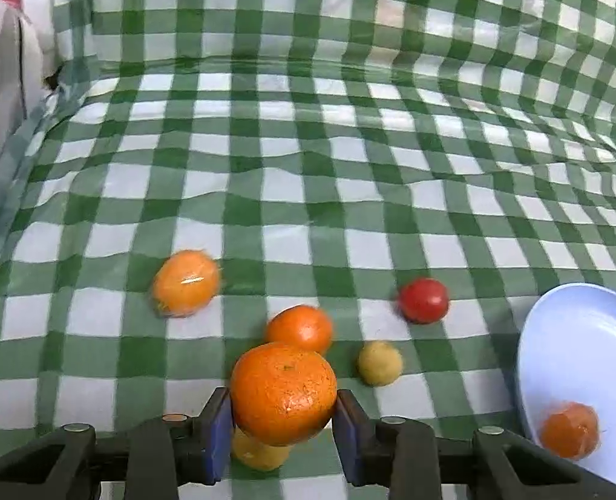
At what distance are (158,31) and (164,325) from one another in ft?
1.097

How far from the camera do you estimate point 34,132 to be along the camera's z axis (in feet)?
1.103

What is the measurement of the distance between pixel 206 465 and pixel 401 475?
0.044 metres

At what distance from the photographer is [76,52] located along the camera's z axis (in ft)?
1.210

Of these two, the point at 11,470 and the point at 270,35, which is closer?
the point at 11,470

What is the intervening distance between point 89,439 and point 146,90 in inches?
16.67

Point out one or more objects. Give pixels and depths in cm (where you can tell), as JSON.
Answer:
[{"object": "small yellow fruit", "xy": [259, 452]}, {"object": "large orange mandarin", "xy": [283, 392], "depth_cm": 13.3}, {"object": "red tomato", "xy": [424, 300], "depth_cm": 29.1}, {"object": "plate", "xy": [595, 334], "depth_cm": 30.7}]

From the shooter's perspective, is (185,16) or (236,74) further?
(236,74)

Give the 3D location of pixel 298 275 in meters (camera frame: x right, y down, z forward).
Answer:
(-0.007, 0.017, 0.303)

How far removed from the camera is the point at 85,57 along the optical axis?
0.375m

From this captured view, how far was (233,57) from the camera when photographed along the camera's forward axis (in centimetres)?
46.1

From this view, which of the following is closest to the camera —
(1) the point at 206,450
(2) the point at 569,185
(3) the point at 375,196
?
(1) the point at 206,450

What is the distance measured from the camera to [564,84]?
52.9cm

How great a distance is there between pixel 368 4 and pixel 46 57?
13.50 inches

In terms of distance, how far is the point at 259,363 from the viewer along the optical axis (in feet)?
0.466

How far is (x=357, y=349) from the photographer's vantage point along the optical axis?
276 mm

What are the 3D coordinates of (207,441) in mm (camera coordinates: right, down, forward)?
(-23, 44, 96)

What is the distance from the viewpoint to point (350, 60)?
1.595ft
